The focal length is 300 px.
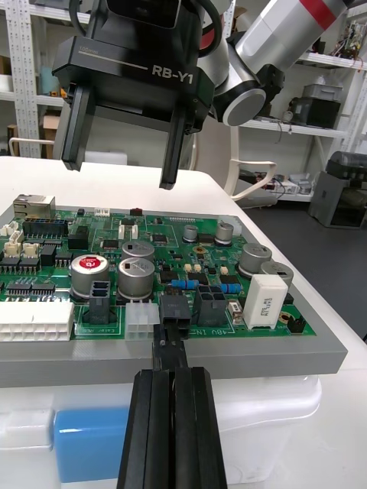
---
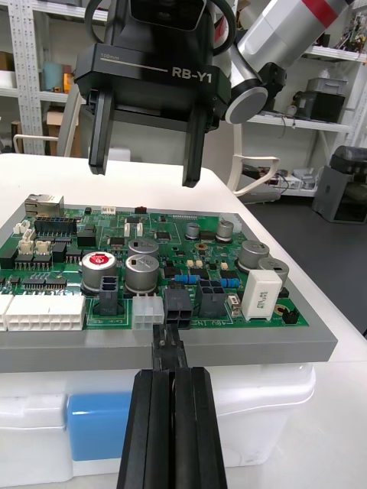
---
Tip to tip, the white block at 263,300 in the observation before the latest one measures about 2.6 cm.
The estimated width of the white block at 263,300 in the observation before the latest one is 1.6 cm.
